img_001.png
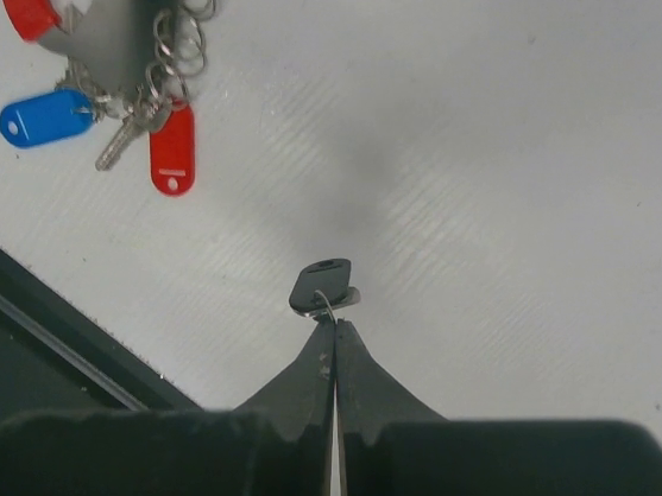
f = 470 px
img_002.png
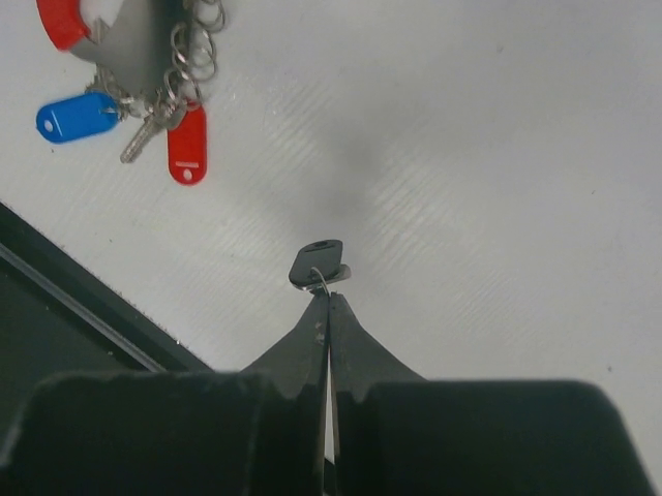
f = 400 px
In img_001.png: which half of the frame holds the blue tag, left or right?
left
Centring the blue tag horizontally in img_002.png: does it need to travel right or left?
right
